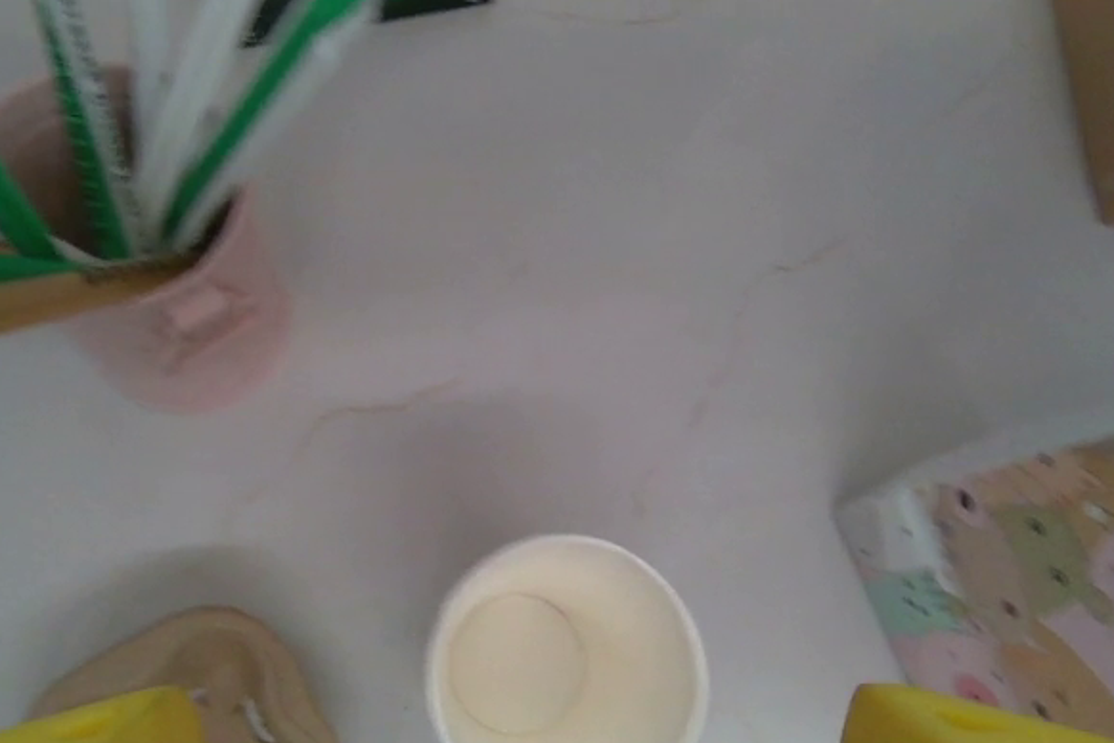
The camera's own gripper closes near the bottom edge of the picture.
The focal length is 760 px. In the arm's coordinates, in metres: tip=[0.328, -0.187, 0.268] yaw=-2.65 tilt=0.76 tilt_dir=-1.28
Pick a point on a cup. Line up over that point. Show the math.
Cup: pixel (565, 676)
Going straight down, the gripper lands at: (435, 693)
Offset right in the image ≈ 0.065 m
Offset up in the image ≈ 0.004 m
Image right, in the arm's axes = (cos(yaw), sin(yaw)) = (cos(-2.65), sin(-2.65)) = (-0.882, -0.472)
Image up, in the arm's axes = (-sin(yaw), cos(yaw)) = (0.472, -0.882)
Move = offset right * image right + offset up * image up = 0.065 * (-0.882, -0.472) + 0.004 * (0.472, -0.882) = (-0.055, -0.034) m
Target = tip + move = (0.328, -0.187) + (-0.055, -0.034) = (0.273, -0.221) m
Distance to move = sqrt((-0.055)^2 + (-0.034)^2) = 0.065 m
Lined up before the move (within 0.02 m)? 0.065 >= 0.02, so no
